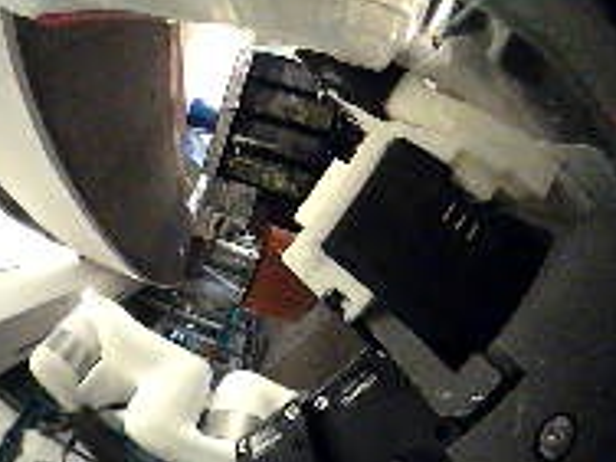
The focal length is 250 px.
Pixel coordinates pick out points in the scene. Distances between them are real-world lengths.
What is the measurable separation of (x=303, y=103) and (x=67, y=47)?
2958 millimetres

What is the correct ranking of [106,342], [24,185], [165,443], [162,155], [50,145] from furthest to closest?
1. [162,155]
2. [24,185]
3. [50,145]
4. [106,342]
5. [165,443]

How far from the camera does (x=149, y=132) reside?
212.0cm

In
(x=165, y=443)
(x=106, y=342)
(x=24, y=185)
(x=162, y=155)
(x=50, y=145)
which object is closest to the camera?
(x=165, y=443)

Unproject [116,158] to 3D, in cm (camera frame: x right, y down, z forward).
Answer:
(-164.3, -69.5, 173.6)

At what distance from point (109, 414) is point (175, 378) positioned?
5.88 inches

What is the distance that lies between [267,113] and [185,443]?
12.053ft

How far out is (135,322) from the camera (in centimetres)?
29.5

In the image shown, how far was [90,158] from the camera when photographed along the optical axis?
1.394m

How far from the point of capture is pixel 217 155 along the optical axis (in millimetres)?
3145

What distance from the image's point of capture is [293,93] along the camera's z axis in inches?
130.10

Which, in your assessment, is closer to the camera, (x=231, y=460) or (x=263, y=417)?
(x=231, y=460)

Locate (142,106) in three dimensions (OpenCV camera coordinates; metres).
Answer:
(-1.448, -1.223, 1.844)

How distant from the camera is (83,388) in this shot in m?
0.225

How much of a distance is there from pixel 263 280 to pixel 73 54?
111.56 inches

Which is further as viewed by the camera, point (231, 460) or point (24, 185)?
point (24, 185)

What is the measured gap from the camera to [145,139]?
210.2 centimetres

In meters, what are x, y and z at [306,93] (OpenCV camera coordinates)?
(0.069, -1.913, 3.325)

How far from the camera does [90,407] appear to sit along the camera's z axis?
8.47 inches

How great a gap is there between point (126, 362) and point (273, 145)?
3479mm

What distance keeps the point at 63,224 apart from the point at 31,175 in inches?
37.16

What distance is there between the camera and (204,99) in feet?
10.429

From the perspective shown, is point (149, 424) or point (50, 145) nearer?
point (149, 424)
